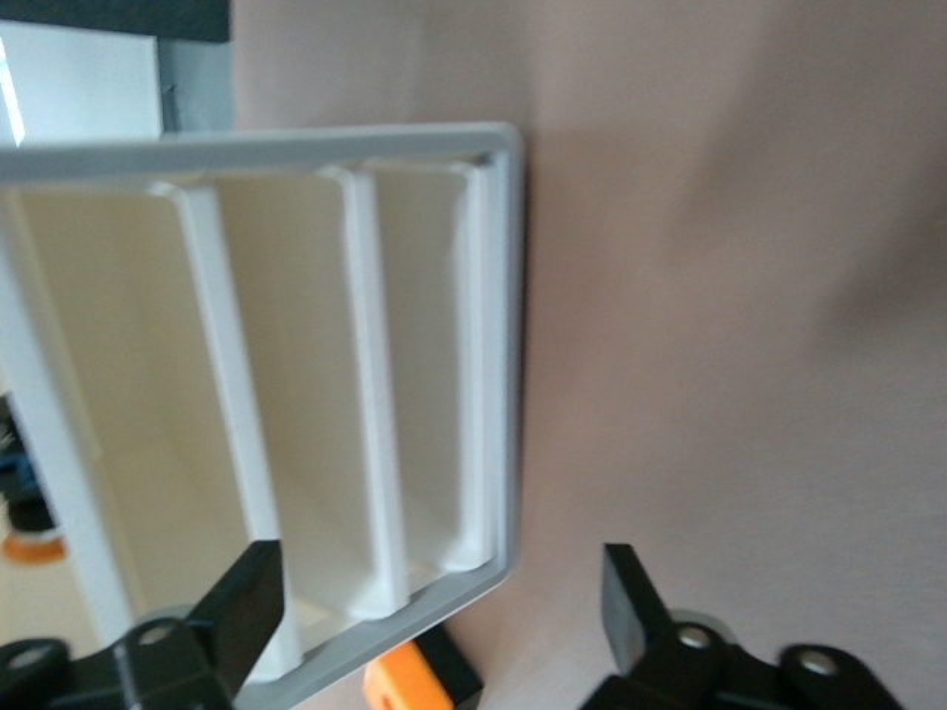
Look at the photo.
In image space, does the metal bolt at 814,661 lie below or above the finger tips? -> below
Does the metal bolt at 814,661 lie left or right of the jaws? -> right
